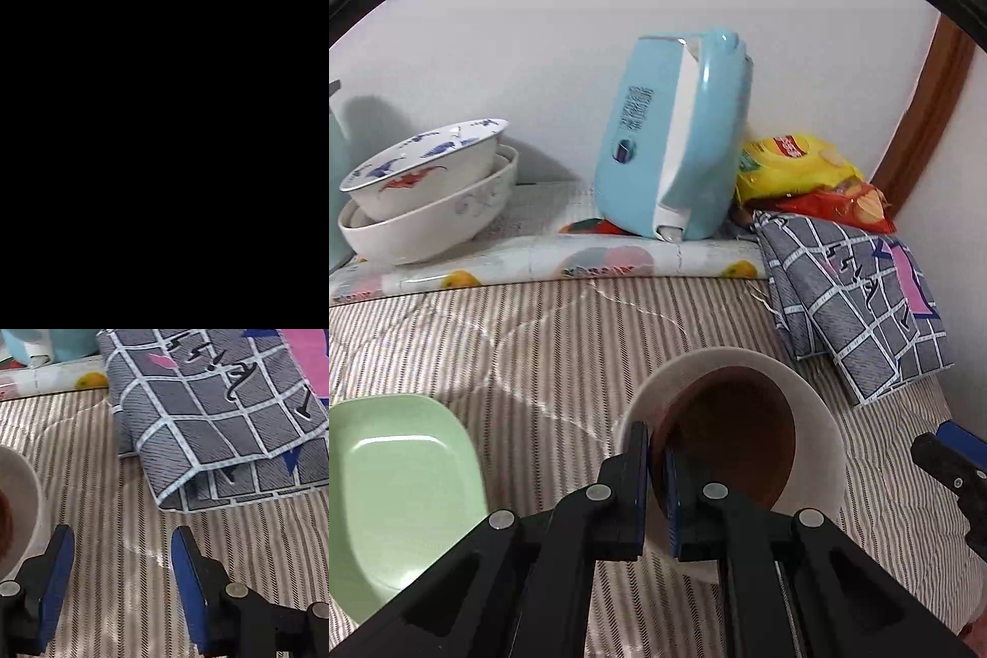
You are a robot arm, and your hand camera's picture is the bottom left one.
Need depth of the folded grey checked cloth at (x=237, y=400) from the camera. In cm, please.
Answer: approximately 23.9cm
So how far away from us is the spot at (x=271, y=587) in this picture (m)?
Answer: approximately 0.203m
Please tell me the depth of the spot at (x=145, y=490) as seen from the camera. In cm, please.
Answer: approximately 24.0cm
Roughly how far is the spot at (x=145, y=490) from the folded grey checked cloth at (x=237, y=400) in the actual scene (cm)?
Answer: approximately 10.9cm
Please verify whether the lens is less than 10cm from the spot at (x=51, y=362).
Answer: no
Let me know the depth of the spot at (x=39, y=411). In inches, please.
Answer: approximately 11.1in
